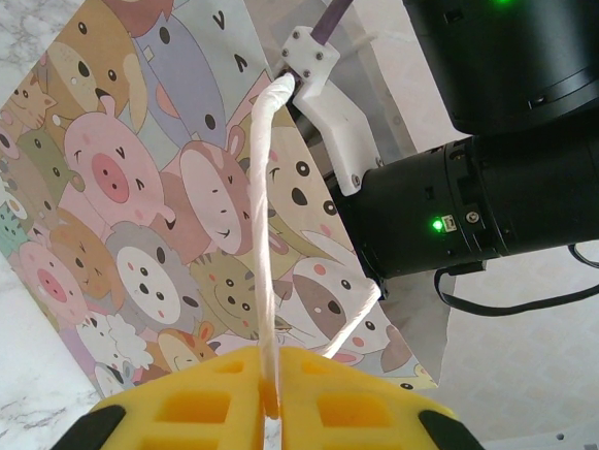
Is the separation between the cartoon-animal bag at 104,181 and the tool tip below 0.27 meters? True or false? true
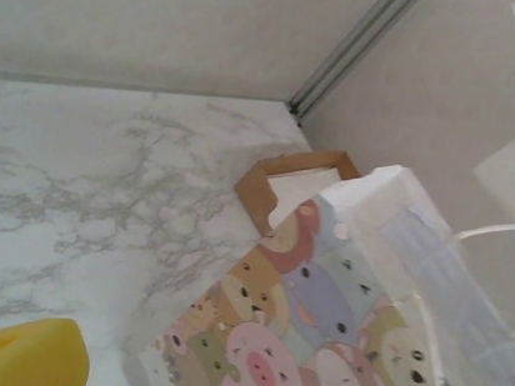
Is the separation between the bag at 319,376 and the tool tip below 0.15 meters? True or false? false
